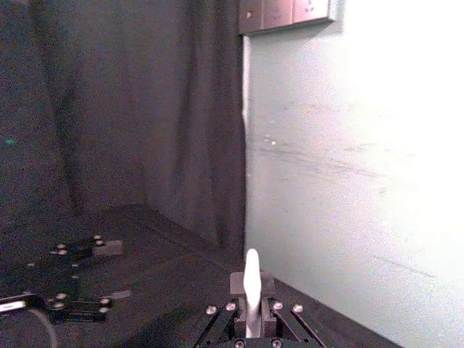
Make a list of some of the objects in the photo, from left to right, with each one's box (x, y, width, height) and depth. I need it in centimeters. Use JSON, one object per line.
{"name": "black curtain", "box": [0, 0, 72, 246], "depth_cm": 66.7}
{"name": "black curtain", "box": [4, 0, 241, 257], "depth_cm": 75.6}

